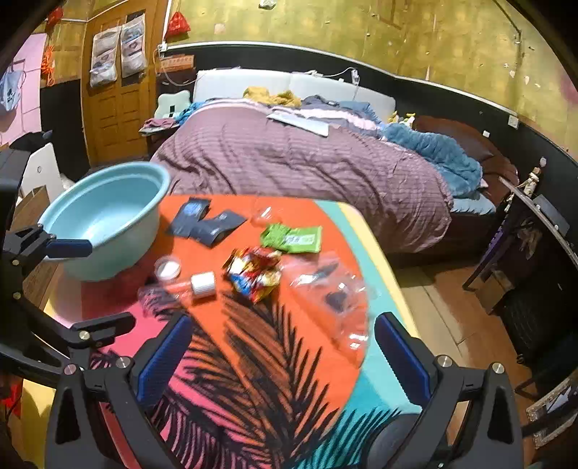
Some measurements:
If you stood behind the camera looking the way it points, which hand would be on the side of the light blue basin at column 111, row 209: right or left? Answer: Left
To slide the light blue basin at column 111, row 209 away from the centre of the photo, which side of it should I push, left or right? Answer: Right
